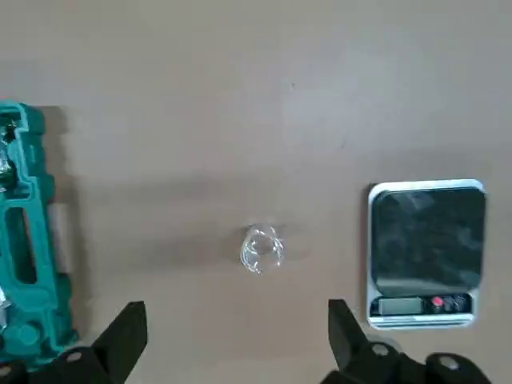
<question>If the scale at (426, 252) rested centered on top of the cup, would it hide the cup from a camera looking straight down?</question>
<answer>yes</answer>
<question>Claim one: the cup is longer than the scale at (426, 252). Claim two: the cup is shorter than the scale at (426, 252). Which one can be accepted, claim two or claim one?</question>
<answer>claim two</answer>
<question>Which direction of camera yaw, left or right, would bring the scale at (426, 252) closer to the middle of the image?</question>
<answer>right</answer>
